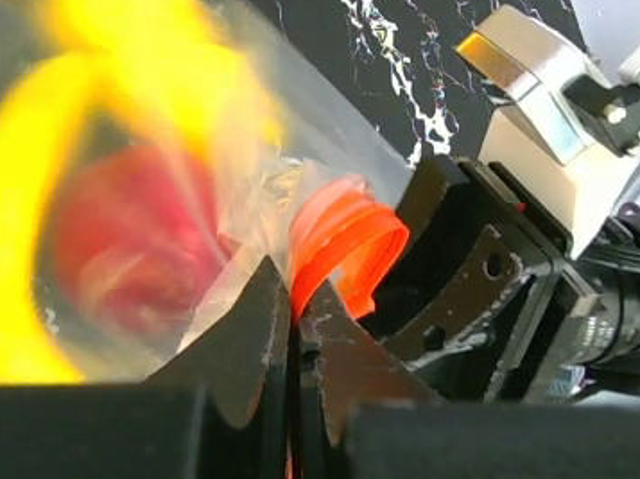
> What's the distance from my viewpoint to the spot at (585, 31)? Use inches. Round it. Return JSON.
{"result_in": 27}
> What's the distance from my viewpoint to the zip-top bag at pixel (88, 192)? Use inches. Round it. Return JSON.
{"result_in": 12}
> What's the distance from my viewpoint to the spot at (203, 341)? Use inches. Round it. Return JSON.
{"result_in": 4}
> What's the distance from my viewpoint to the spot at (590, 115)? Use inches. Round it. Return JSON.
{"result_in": 8}
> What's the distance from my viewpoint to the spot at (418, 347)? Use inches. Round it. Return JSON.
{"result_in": 9}
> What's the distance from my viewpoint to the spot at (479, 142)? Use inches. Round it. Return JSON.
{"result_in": 22}
